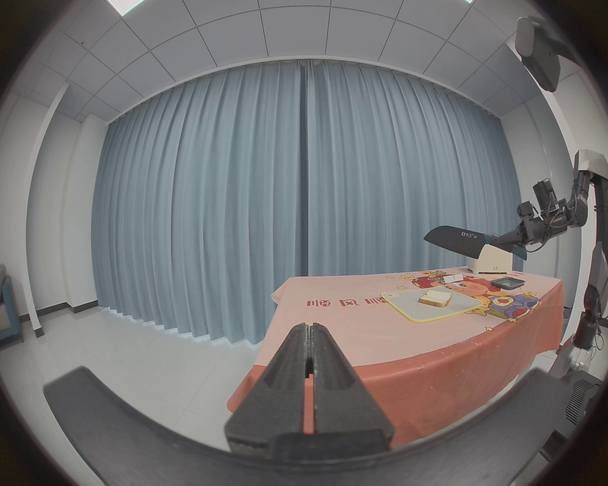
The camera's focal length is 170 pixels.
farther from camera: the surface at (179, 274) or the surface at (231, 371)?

The surface at (179, 274)

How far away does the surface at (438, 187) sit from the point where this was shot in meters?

Around 1.18 meters

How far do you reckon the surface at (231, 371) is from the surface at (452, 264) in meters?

Around 2.06 meters

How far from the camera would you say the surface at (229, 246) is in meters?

Around 1.23 meters

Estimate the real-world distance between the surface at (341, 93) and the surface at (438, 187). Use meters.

Around 1.26 meters

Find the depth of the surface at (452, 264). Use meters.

Around 1.23 meters

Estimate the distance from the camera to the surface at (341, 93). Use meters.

Around 1.22 meters

